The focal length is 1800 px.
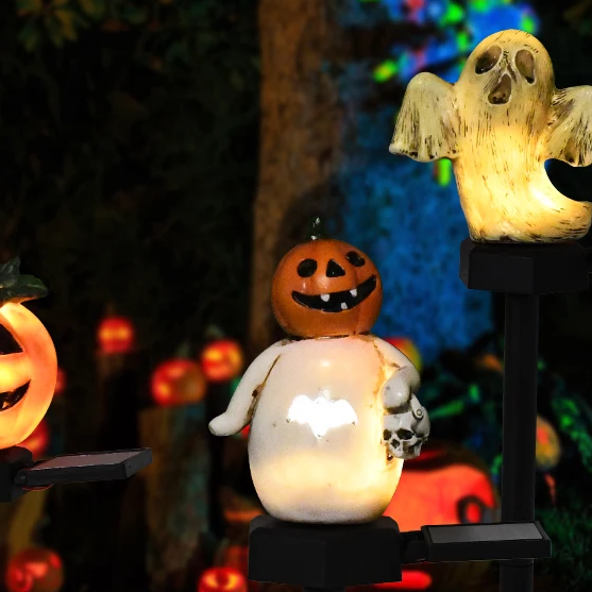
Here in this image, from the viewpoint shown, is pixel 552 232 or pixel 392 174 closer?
pixel 552 232

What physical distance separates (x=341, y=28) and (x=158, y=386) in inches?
59.4

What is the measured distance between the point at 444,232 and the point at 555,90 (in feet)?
6.50

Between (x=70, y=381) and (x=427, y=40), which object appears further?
(x=70, y=381)

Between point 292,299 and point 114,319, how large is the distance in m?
3.53

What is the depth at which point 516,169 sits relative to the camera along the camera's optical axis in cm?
348

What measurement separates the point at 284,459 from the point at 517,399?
103 centimetres

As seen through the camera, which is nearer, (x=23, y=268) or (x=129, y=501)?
(x=129, y=501)

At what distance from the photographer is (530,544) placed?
283 centimetres

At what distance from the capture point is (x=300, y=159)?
535 centimetres

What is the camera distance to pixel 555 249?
3536 millimetres

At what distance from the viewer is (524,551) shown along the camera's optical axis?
9.29 ft

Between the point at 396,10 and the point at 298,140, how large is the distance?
1.60ft

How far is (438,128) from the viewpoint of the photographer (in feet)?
11.5

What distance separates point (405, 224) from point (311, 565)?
2.68 meters

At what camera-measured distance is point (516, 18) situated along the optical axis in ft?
18.9

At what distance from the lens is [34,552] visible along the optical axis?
5.29 metres

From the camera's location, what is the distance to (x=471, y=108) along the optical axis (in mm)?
3458

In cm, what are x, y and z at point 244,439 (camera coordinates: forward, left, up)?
(532, 15, -42)

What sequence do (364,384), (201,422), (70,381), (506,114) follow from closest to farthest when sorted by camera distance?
(364,384) → (506,114) → (201,422) → (70,381)

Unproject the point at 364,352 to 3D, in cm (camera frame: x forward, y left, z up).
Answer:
(285, -11, -9)

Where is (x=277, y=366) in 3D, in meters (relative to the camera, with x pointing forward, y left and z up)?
(2.88, 0.03, -0.11)

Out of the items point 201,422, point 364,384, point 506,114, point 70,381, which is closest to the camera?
point 364,384
